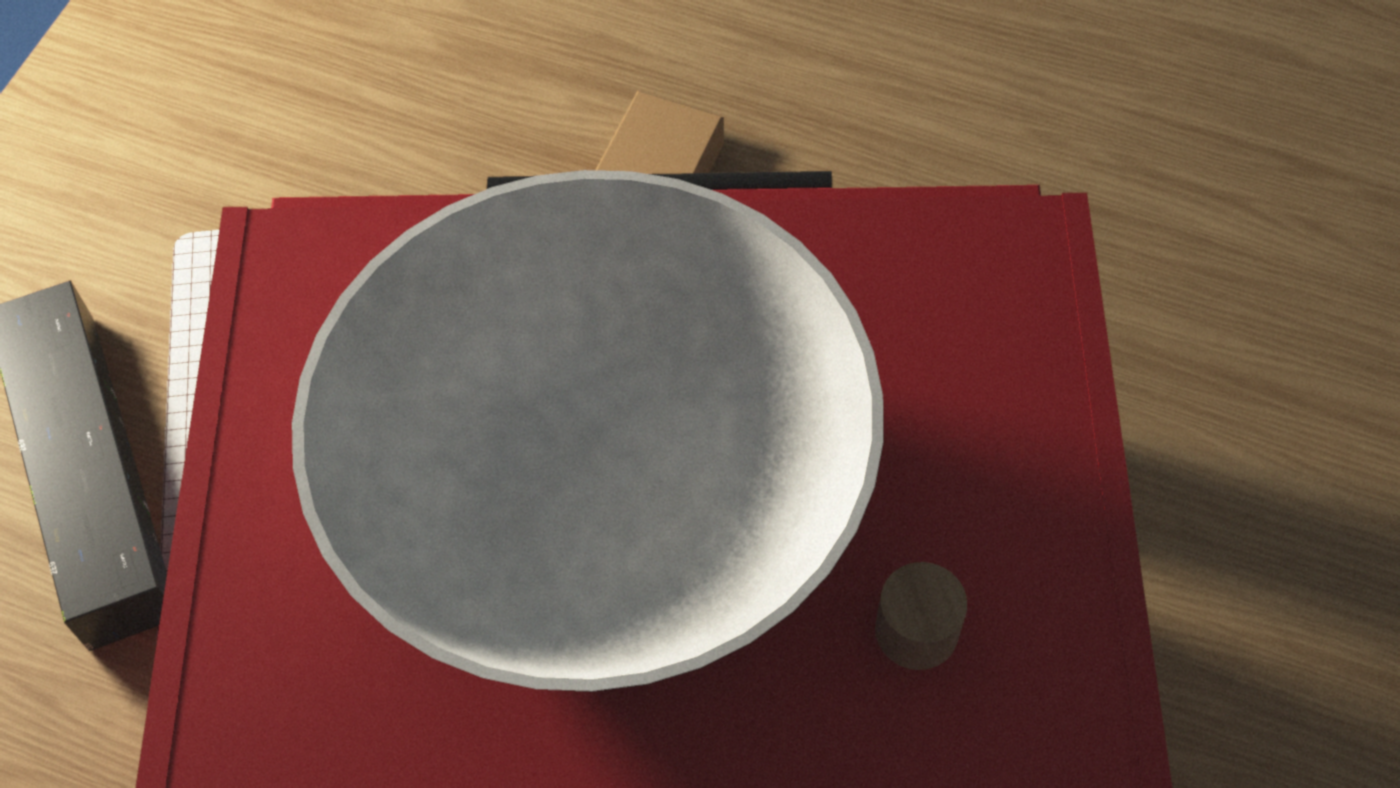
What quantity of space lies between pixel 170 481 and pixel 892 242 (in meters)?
0.434

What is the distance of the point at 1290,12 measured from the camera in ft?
3.160

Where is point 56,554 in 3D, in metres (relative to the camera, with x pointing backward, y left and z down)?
(-0.775, 0.283, 0.071)

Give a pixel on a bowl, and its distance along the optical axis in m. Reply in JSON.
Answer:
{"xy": [587, 430], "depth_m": 0.506}

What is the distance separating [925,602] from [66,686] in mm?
475

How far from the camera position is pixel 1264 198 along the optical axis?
903 millimetres

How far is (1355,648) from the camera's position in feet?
2.569

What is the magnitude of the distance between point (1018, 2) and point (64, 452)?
55.0 cm

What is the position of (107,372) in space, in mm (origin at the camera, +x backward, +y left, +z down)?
(-855, 288, -10)

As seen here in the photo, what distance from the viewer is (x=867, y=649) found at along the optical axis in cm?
47.6

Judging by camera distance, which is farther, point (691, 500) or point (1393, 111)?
point (1393, 111)

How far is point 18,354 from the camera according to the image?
82.6 centimetres

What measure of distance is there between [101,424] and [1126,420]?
479mm

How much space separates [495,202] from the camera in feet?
1.641

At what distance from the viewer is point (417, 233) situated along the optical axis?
1.617ft

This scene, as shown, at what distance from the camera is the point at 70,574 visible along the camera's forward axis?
0.770 metres

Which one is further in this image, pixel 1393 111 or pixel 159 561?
pixel 1393 111

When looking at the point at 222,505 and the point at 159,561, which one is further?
the point at 159,561
